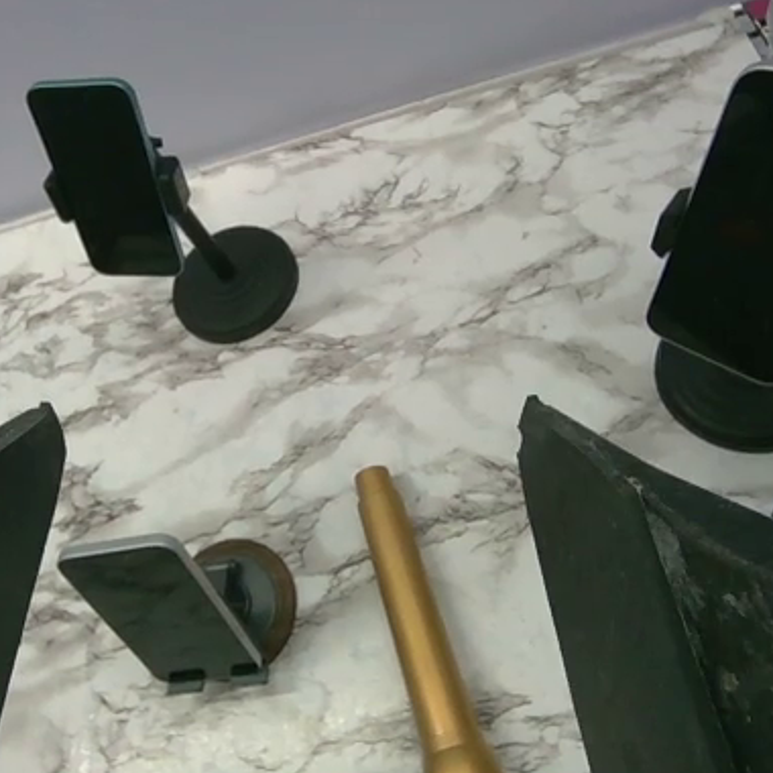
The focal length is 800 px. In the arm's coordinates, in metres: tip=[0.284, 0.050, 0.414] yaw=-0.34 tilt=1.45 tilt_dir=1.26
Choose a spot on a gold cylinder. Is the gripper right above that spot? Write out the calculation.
Gold cylinder: pixel (462, 771)
Spot straight below the gripper: (512, 705)
Offset right in the image ≈ -0.026 m
Offset up in the image ≈ -0.037 m
Image right, in the arm's axes = (cos(yaw), sin(yaw)) = (cos(-0.34), sin(-0.34)) = (0.943, -0.333)
Image up, in the arm's axes = (-sin(yaw), cos(yaw)) = (0.333, 0.943)
Move = offset right × image right + offset up × image up = -0.026 × (0.943, -0.333) + (-0.037) × (0.333, 0.943) = (-0.037, -0.026) m
Goal = tip + move = (0.284, 0.050) + (-0.037, -0.026) = (0.247, 0.024) m
Distance to move = √((-0.037)² + (-0.026)²) = 0.045 m
Lined up (within 0.02 m)? 0.045 ≥ 0.02, so no
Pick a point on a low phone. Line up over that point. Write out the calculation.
Low phone: pixel (141, 584)
Spot straight below the gripper: (512, 705)
Offset right in the image ≈ -0.179 m
Offset up in the image ≈ 0.053 m
Image right, in the arm's axes = (cos(yaw), sin(yaw)) = (cos(-0.34), sin(-0.34)) = (0.943, -0.333)
Image up, in the arm's axes = (-sin(yaw), cos(yaw)) = (0.333, 0.943)
Move = offset right × image right + offset up × image up = -0.179 × (0.943, -0.333) + 0.053 × (0.333, 0.943) = (-0.151, 0.110) m
Goal = tip + move = (0.284, 0.050) + (-0.151, 0.110) = (0.133, 0.160) m
Distance to move = √((-0.151)² + 0.110²) = 0.187 m
Already lined up (within 0.02 m)? 0.187 ≥ 0.02, so no
